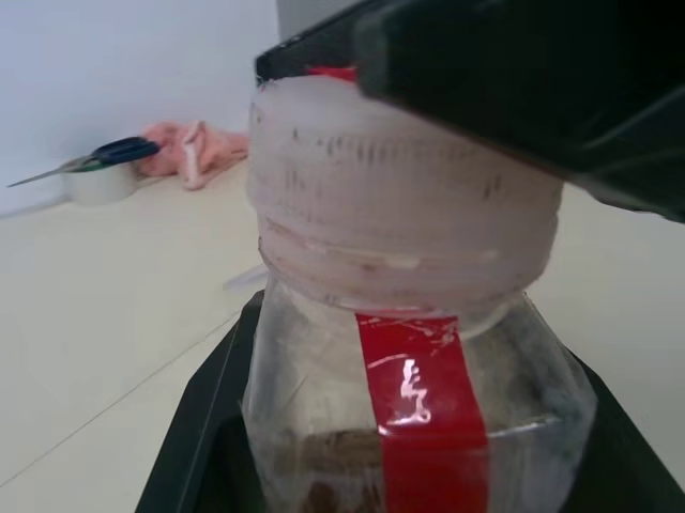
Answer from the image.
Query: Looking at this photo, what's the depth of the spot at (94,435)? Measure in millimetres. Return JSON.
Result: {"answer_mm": 241}
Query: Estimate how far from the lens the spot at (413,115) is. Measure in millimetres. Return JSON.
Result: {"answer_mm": 60}
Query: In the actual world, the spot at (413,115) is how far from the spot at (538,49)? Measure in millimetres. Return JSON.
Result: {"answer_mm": 18}
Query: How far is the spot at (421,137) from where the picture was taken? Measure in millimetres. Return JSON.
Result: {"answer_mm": 62}
